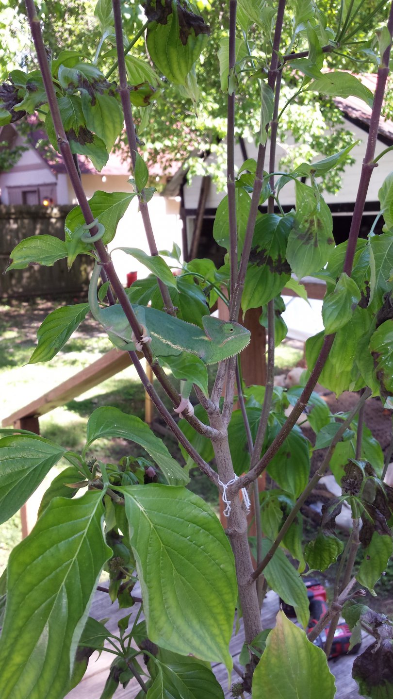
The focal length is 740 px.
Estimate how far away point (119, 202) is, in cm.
73.4
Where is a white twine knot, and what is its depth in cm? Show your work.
Position in the image: (229, 501)
Edge pixels: (219, 478), (247, 514)
Apparent size = √((247 − 219)² + (514 − 478)²) = 46 px
Real size ≈ 5.3 cm
Distance from the camera = focal length × real size / apparent size = 740 × 5.3 / 46 = 85.3 cm
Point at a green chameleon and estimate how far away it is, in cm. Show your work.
Position in the image: (170, 334)
Edge pixels: (90, 309), (237, 354)
Apparent size = √((237 − 90)² + (354 − 309)²) = 154 px
Real size ≈ 15.9 cm
Distance from the camera = focal length × real size / apparent size = 740 × 15.9 / 154 = 76.4 cm
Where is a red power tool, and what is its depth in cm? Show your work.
Position in the image: (317, 614)
Edge pixels: (304, 581), (346, 654)
Apparent size = √((346 − 304)² + (654 − 581)²) = 84 px
Real size ≈ 15.9 cm
Distance from the camera = focal length × real size / apparent size = 740 × 15.9 / 84 = 140.1 cm
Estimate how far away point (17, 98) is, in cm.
73.9
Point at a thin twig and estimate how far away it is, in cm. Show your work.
Position in the image: (310, 485)
Edge pixels: (254, 579), (368, 389)
Apparent size = √((368 − 254)² + (579 − 389)²) = 222 px
Real size ≈ 25.9 cm
Distance from the camera = focal length × real size / apparent size = 740 × 25.9 / 222 = 86.3 cm
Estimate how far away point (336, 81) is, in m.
0.776
